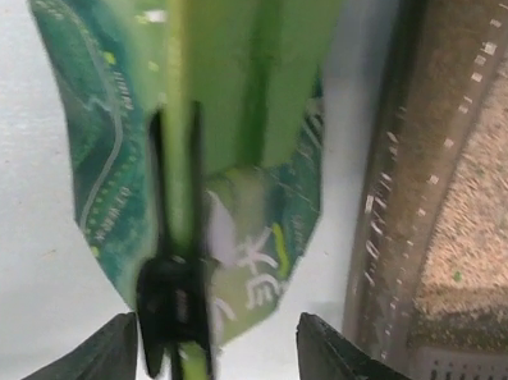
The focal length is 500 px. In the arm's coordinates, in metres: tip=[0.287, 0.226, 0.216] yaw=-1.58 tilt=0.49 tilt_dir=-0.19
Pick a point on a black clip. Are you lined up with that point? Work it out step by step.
Black clip: pixel (172, 282)
Going straight down, the gripper lands at: (214, 298)
Offset right in the image: about -0.013 m
Offset up in the image: about 0.006 m
Image right, in the arm's axes = (cos(yaw), sin(yaw)) = (cos(-1.58), sin(-1.58)) = (-0.009, -1.000)
Image up, in the arm's axes = (-sin(yaw), cos(yaw)) = (1.000, -0.009)
Move = offset right * image right + offset up * image up = -0.013 * (-0.009, -1.000) + 0.006 * (1.000, -0.009) = (0.006, 0.013) m
Target = tip + move = (0.287, 0.226) + (0.006, 0.013) = (0.293, 0.239) m
Distance to move = sqrt(0.006^2 + 0.013^2) = 0.014 m
Lined up (within 0.02 m)? 0.014 < 0.02, so yes
